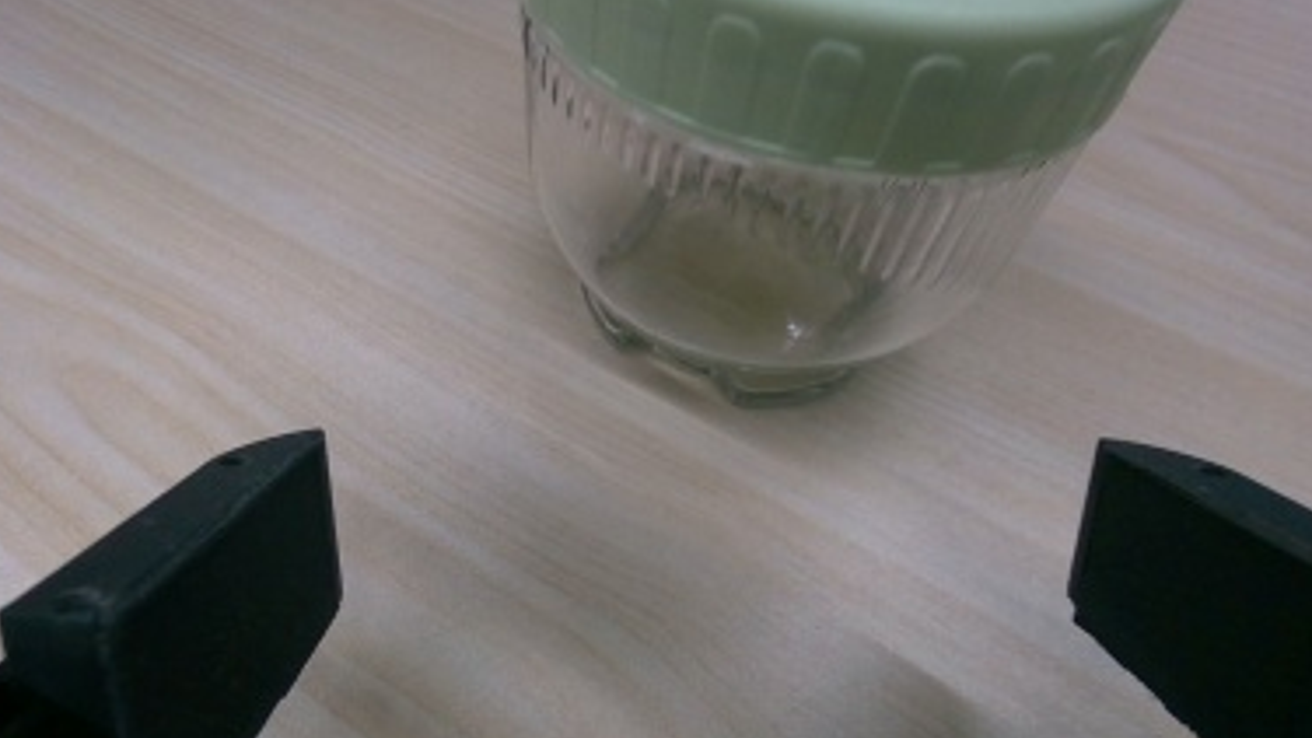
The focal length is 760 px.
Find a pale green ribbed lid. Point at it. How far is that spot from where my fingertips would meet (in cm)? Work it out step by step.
Where the fingertips would meet: pixel (692, 449), depth ≈ 11.2 cm
Pale green ribbed lid: pixel (872, 78), depth ≈ 7.0 cm
Forward = object depth − fingertip depth = 7.0 − 11.2 = -4.2 cm
Right of the fingertips ≈ 1.4 cm
Down from the fingertips ≈ -3.7 cm
Total distance = √(forward² + right² + down²) = √((-4.2)² + 1.4² + (-3.7)²) = 5.8 cm
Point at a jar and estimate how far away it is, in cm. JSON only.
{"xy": [806, 145], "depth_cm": 7.7}
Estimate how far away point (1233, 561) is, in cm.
6.7
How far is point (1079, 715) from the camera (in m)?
0.107
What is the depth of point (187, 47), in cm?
18.3
